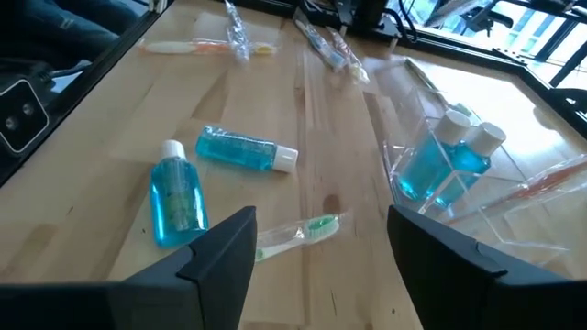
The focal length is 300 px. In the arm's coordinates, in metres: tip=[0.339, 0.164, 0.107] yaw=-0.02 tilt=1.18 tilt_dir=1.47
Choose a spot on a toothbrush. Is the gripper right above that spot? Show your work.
Toothbrush: at (321, 227)
Going straight down, the gripper lands at: (283, 327)
Offset right in the picture ≈ 0.025 m
Offset up in the picture ≈ 0.067 m
Picture right, in the arm's axes = (cos(yaw), sin(yaw)) = (cos(-0.02), sin(-0.02)) = (1.000, -0.020)
Picture up, in the arm's axes = (-sin(yaw), cos(yaw)) = (0.020, 1.000)
Move = offset right × picture right + offset up × picture up = 0.025 × (1.000, -0.020) + 0.067 × (0.020, 1.000) = (0.026, 0.067) m
New position = tip + move = (0.339, 0.164) + (0.026, 0.067) = (0.365, 0.231) m
Length of the move = √(0.026² + 0.067²) = 0.072 m
Lined up (within 0.02 m)? 0.072 ≥ 0.02, so no
